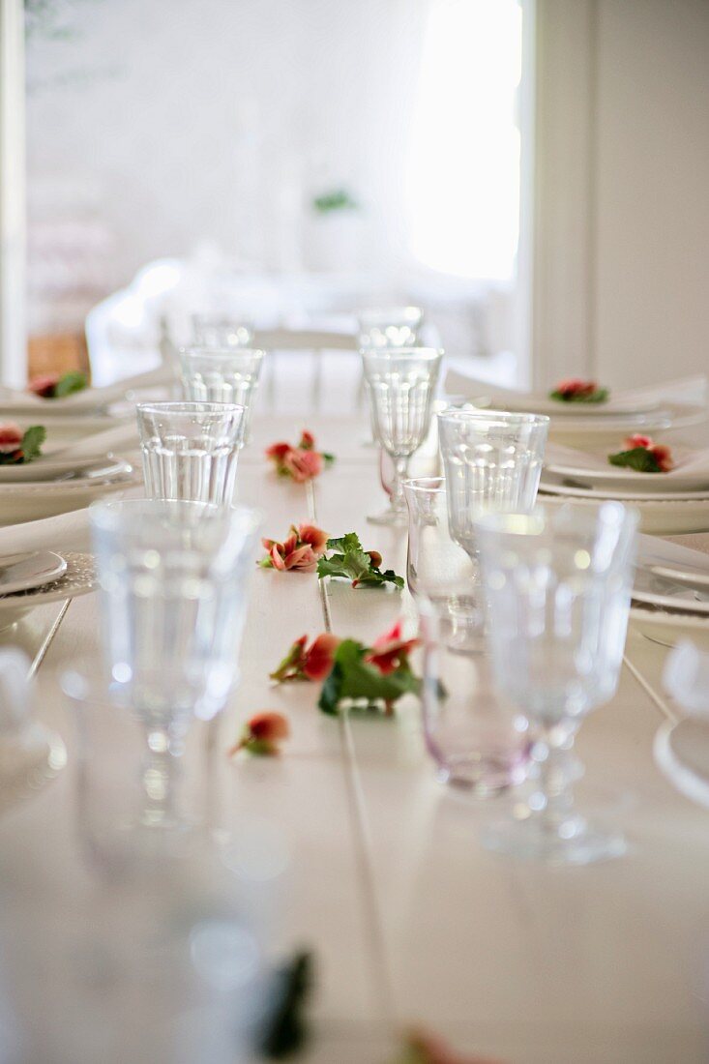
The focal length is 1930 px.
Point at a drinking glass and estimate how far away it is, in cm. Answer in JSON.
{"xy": [558, 655], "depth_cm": 83.4}
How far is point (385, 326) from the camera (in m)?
2.102
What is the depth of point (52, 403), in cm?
207.5
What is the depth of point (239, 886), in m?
0.791
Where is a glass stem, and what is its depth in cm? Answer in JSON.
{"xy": [160, 778], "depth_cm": 85.9}
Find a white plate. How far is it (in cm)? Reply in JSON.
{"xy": [561, 406], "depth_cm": 202.8}
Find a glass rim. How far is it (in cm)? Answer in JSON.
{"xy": [167, 507], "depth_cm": 92.0}
